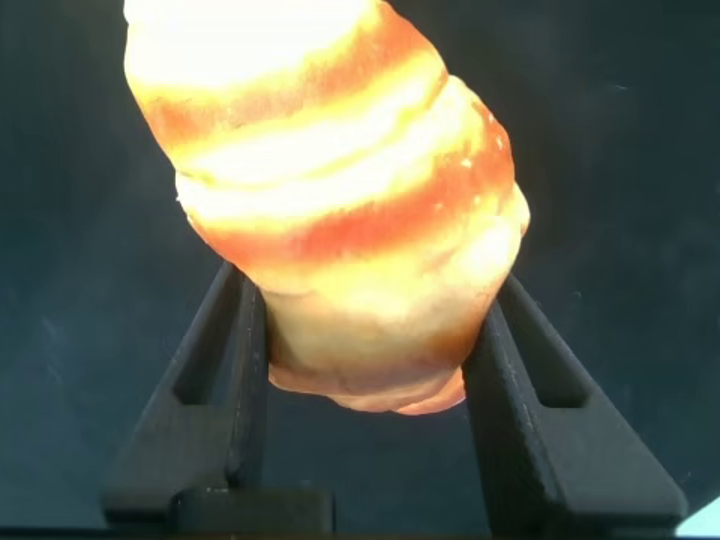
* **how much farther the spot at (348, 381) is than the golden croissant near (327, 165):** 0.9 in
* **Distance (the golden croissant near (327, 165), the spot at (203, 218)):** 1.0 in
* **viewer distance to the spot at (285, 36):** 2.9 in
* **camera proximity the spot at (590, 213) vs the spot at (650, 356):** The spot at (590, 213)
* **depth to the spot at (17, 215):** 5.9 in
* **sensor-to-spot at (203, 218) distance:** 3.5 in
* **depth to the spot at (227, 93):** 3.0 in
